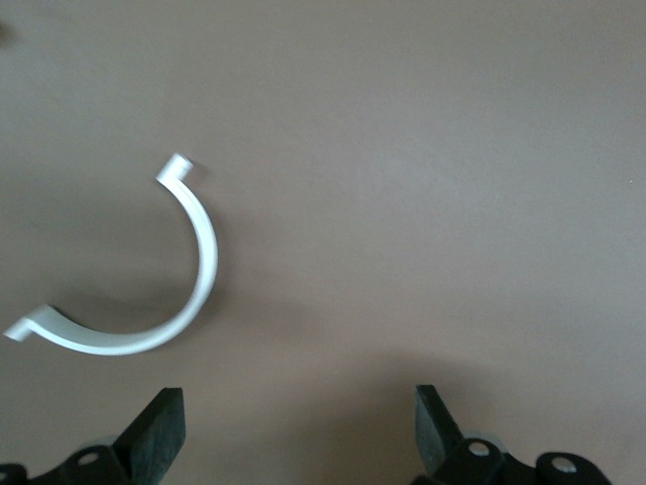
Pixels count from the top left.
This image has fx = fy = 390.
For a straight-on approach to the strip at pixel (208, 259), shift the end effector 9 cm to the left and 4 cm up.
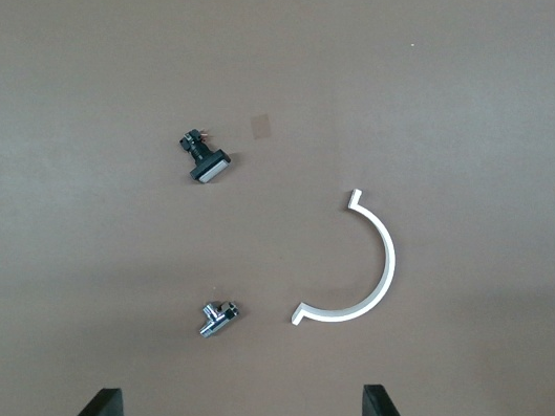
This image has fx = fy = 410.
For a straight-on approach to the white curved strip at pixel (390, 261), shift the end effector 16 cm to the right and 1 cm up.
